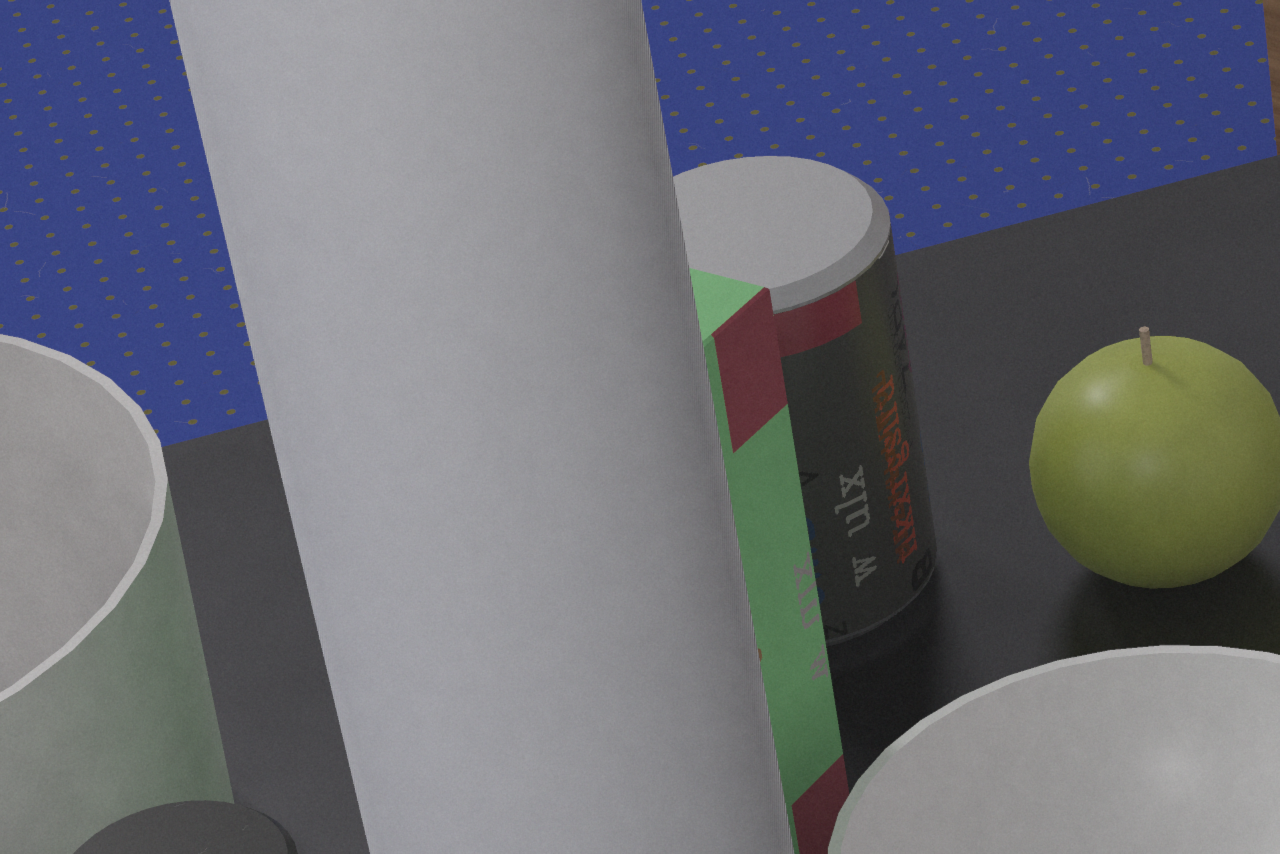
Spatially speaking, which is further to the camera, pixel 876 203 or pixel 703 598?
pixel 876 203

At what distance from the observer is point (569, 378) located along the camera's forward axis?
34.26 inches

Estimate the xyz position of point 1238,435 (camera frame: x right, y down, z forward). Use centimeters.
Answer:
(15.1, 0.2, 132.0)

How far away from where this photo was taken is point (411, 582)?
0.891 meters

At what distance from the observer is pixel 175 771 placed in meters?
1.250

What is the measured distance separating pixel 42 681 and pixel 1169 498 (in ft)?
0.978

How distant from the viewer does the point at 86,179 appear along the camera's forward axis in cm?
349.3

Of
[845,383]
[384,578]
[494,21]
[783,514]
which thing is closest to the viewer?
[494,21]

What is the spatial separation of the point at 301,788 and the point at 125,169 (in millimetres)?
2192

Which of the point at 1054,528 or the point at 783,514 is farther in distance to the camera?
the point at 1054,528

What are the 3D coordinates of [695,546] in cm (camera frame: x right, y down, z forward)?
(1.0, 2.1, 90.6)

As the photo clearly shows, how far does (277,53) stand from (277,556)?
59.9 cm

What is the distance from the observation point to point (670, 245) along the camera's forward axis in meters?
0.883

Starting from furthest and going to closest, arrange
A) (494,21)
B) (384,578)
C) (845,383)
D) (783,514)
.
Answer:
1. (845,383)
2. (783,514)
3. (384,578)
4. (494,21)

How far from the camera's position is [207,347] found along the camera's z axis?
3.292m

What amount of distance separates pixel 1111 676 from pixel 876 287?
0.401 feet

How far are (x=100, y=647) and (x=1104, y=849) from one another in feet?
0.802

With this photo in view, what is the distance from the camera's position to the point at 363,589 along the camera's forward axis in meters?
0.899

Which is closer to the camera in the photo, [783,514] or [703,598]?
[703,598]

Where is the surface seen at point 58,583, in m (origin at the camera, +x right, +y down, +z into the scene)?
(-0.150, 0.040, 1.355)

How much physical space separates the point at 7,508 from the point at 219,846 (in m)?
0.219

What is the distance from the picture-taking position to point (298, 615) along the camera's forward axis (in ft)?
4.596

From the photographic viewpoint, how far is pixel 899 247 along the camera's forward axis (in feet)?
10.727
